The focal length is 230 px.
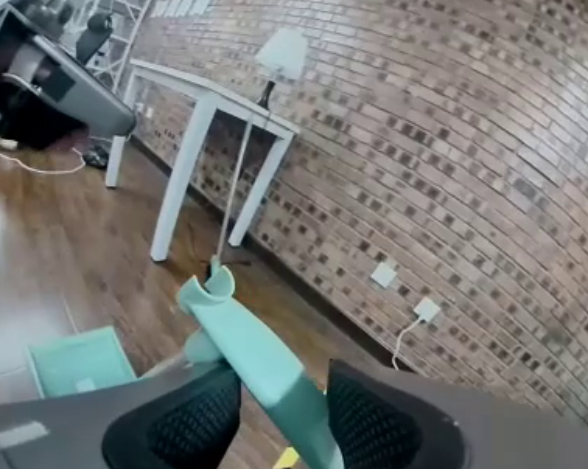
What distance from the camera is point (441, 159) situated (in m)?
0.907

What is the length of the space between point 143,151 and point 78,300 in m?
1.863

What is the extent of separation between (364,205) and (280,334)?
704mm

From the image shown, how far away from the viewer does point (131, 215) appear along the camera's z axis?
113.9cm

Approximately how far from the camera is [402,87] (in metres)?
0.945

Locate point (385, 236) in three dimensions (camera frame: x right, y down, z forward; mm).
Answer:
(423, 8, 1057)

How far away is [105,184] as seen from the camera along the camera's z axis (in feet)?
4.077

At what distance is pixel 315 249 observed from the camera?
1233 millimetres

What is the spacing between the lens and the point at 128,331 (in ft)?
2.035

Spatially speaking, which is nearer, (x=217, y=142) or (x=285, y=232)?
(x=285, y=232)

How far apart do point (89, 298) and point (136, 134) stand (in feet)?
6.937

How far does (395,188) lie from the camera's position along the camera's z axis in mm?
1014

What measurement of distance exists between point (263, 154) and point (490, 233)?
1206mm

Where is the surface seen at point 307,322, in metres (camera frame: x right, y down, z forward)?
(0.068, 0.439, 1.125)

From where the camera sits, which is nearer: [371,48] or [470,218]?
[470,218]

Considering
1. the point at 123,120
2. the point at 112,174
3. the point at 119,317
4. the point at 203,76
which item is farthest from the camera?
the point at 203,76

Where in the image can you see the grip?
(268, 390)

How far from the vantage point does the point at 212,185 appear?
155.7 cm
